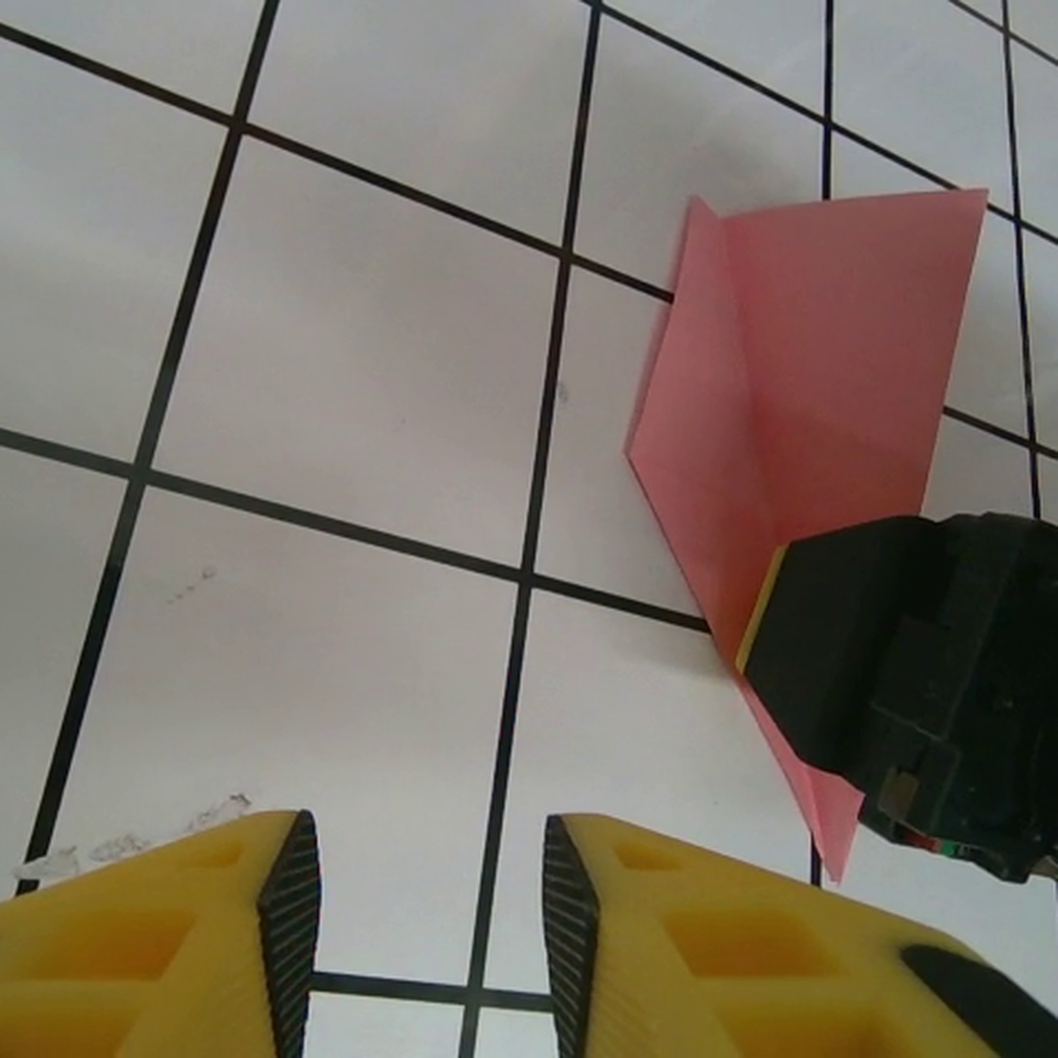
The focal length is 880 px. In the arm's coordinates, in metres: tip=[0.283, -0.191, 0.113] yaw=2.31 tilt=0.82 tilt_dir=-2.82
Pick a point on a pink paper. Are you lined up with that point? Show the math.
Pink paper: pixel (803, 358)
Where the gripper would land if lowered vertically: (232, 812)
Error right in the picture: about 0.164 m
Error up in the picture: about 0.131 m
Picture right, in the arm's axes = (cos(yaw), sin(yaw)) = (cos(2.31), sin(2.31)) = (-0.674, 0.739)
Picture up, in the arm's axes = (-sin(yaw), cos(yaw)) = (-0.739, -0.674)
Move = error right * picture right + error up * picture up = 0.164 * (-0.674, 0.739) + 0.131 * (-0.739, -0.674) = (-0.207, 0.033) m
New position = tip + move = (0.283, -0.191) + (-0.207, 0.033) = (0.076, -0.158) m
Length of the move = sqrt((-0.207)^2 + 0.033^2) = 0.210 m
Lined up (within 0.02 m)? 0.210 >= 0.02, so no
